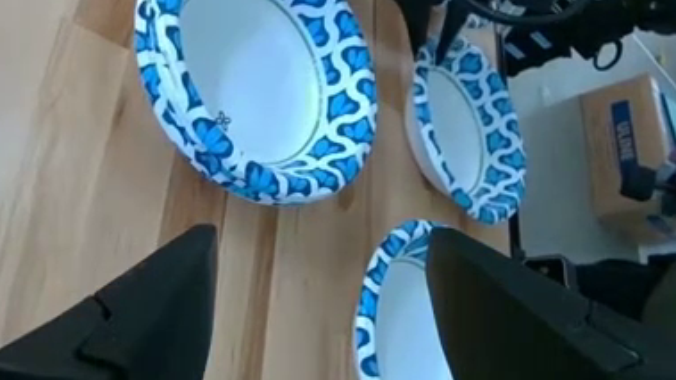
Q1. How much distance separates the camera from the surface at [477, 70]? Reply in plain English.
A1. The distance between the lens and the surface at [477, 70] is 24.0 inches.

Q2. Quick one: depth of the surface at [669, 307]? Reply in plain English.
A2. The distance from the camera to the surface at [669, 307] is 36.6 inches.

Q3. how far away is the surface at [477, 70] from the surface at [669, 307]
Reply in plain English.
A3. Going straight from the surface at [669, 307] to the surface at [477, 70] covers 22.2 inches.

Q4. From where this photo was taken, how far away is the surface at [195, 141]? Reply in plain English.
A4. The surface at [195, 141] sits 11.8 inches from the camera.

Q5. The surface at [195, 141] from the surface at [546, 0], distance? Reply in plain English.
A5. The surface at [546, 0] lies at a distance from the surface at [195, 141] of about 13.2 inches.

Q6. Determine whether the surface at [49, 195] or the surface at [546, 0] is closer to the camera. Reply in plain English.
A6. Measured from the camera, the closer of the surface at [49, 195] and the surface at [546, 0] is the surface at [49, 195].

